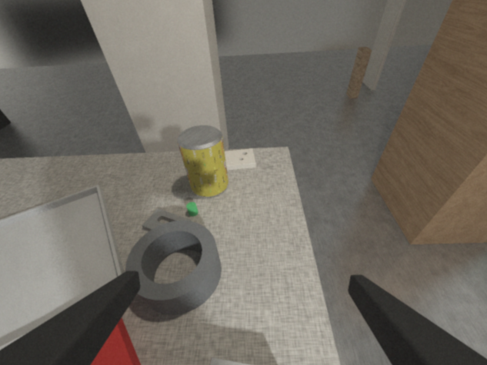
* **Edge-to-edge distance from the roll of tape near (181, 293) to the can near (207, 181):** 93 mm
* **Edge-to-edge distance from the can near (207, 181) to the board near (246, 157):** 10 mm
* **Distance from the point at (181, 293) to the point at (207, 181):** 200 mm
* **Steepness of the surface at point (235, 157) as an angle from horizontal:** 0°
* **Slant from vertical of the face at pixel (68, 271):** 90°
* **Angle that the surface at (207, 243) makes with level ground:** 0°
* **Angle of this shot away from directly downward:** 50°
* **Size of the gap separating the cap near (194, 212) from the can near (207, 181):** 30 mm
